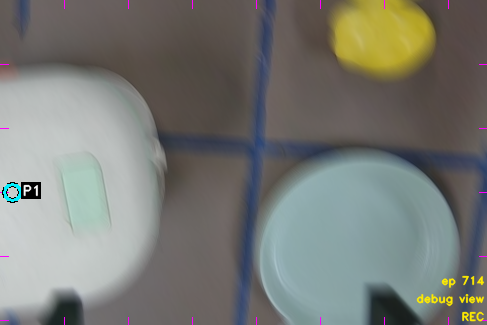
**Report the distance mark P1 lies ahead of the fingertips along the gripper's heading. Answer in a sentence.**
Ignoring sideways offset, mark P1 is ahead of the fingertips along the approach axis by 6 inches.

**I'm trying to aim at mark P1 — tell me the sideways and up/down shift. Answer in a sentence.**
In the plane at right angles to the fingers, the tool must move to align with mark P1 by 5 inches to the left and 0 inches up.

